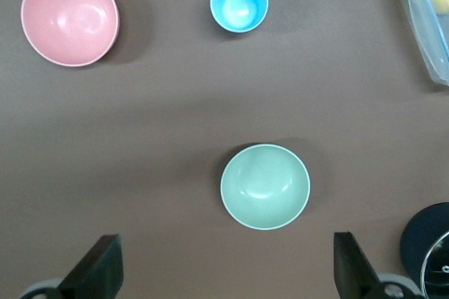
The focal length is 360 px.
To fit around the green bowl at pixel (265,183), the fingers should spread 13.7 cm.
